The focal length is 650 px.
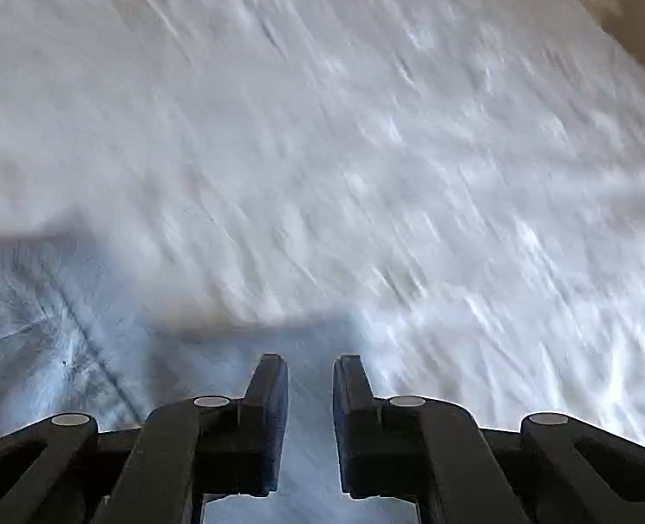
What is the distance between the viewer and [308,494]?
0.287 metres

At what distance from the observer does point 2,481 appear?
0.080 meters

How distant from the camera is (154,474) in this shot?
0.080m

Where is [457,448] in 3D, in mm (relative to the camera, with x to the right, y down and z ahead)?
(19, 27, 88)

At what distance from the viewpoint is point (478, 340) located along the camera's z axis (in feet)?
1.410

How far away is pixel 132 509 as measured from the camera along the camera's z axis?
0.072 m

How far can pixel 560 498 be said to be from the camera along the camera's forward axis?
7.6 centimetres

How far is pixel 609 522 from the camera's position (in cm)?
6.6

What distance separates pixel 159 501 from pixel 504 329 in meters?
0.403

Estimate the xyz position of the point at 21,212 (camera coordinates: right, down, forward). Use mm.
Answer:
(-176, -27, 346)

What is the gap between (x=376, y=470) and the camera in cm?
9.8

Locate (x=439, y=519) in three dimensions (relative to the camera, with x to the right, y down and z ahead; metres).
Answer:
(0.014, 0.031, 0.072)

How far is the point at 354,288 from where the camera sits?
417mm
